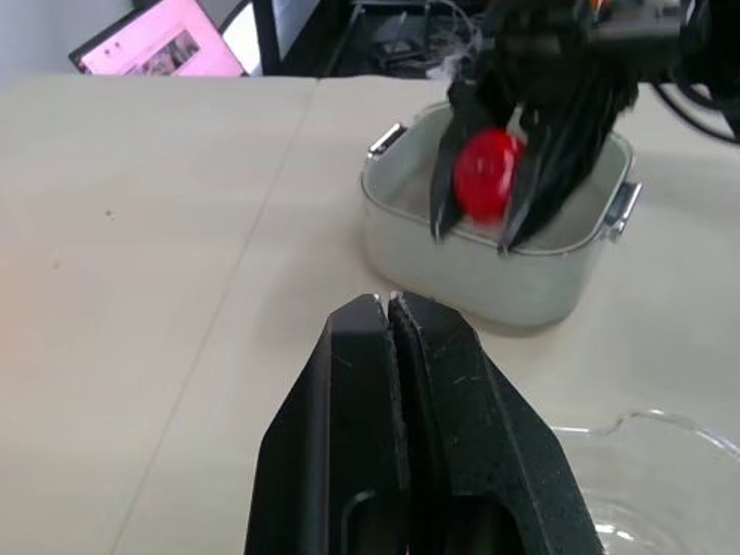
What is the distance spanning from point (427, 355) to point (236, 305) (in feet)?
1.101

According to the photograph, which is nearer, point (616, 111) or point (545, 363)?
point (616, 111)

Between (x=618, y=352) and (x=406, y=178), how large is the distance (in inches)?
7.05

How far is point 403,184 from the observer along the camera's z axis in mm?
417

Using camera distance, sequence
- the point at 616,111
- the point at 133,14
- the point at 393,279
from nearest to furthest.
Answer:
the point at 616,111, the point at 393,279, the point at 133,14

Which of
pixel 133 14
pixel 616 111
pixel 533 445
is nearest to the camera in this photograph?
pixel 533 445

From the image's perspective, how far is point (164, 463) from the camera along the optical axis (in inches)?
12.16

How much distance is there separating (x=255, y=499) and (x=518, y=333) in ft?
1.062

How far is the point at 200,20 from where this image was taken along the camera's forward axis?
997mm

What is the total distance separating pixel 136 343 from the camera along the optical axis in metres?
0.369

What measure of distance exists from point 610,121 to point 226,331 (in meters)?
0.259

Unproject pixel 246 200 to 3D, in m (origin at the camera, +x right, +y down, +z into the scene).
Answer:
(-0.101, -0.064, 0.475)

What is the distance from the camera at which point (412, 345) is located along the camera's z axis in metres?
0.074

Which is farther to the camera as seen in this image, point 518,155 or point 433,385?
point 518,155

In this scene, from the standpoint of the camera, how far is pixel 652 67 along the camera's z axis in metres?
0.199

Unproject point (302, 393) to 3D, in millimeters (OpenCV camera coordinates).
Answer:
(-8, 14, 69)

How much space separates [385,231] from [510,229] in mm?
158

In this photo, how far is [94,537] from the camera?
0.917ft

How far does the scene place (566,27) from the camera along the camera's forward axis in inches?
7.90

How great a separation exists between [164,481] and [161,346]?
0.095 metres

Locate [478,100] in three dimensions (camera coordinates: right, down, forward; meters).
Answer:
(0.043, -0.070, 0.234)

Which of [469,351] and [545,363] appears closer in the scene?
[469,351]

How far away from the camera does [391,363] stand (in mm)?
70
